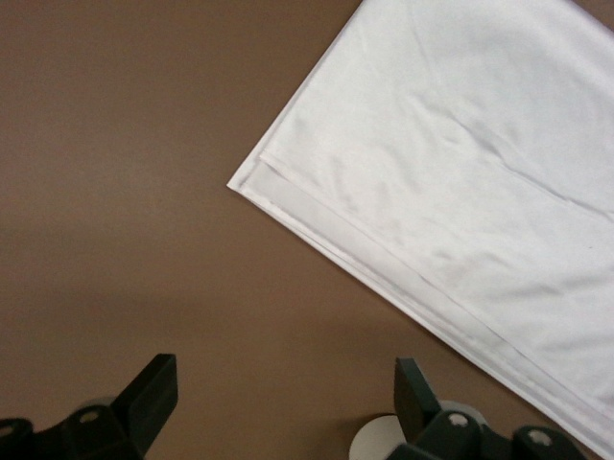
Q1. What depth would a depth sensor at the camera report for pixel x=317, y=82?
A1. Approx. 374 millimeters

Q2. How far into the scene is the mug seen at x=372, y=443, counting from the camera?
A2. Approx. 348 millimeters

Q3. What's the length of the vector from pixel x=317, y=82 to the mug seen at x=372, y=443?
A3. Approx. 355 millimeters

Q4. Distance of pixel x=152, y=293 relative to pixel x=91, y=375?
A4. Approx. 105 millimeters

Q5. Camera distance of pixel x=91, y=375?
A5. Approx. 377 millimeters

